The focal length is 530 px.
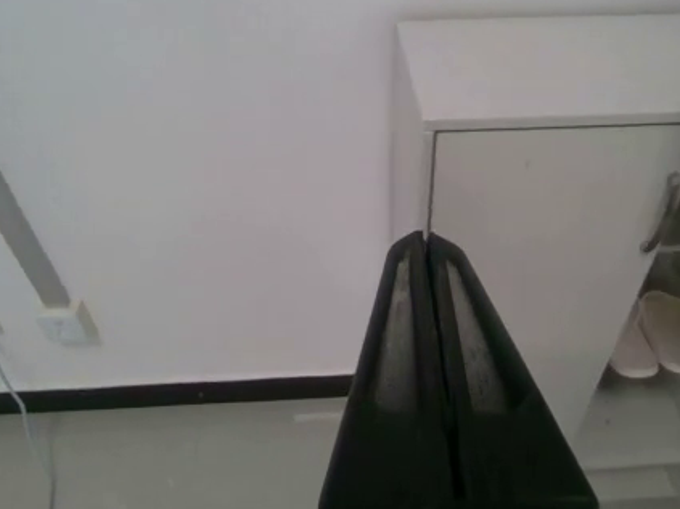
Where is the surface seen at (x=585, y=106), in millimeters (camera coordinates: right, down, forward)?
(201, -121, 419)

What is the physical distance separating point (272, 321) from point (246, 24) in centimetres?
50.6

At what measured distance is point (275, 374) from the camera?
1.05m

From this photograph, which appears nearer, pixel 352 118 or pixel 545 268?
pixel 545 268

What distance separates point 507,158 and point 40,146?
2.034 feet

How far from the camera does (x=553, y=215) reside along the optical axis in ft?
1.55

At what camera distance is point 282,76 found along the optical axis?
0.68m

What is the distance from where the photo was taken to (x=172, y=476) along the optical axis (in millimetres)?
1000

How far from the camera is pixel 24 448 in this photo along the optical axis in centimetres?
106.1

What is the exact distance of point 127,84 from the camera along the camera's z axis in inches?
26.97

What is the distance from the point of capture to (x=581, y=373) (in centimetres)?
63.9

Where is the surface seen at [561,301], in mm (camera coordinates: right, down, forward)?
(239, 50, 548)

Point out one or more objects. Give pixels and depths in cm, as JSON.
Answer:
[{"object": "cabinet", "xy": [561, 74], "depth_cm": 47.1}]

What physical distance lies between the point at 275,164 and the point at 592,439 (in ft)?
2.25

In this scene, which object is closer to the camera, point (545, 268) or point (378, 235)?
point (545, 268)

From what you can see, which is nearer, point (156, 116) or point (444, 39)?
point (444, 39)

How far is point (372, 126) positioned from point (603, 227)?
344 millimetres

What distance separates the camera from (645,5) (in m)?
0.62
